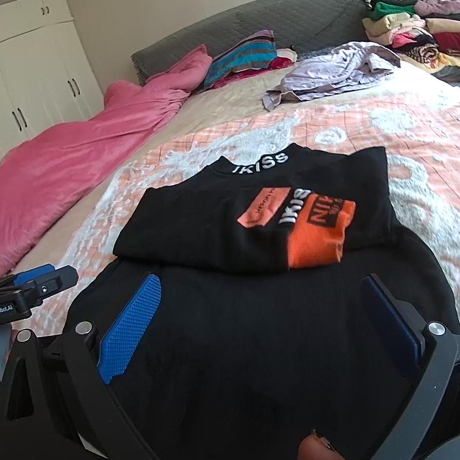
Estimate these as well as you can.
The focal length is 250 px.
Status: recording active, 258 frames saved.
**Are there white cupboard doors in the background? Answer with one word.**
Yes

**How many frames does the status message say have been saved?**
258 frames

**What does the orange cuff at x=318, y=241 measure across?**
2.1 in

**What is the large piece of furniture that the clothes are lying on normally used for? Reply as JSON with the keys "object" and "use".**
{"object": "bed", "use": "sleeping"}

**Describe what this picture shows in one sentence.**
A gripper with blue pads is held over a black top with folded sleeves, laid out on a bed with a pink cover and other clothes around it.

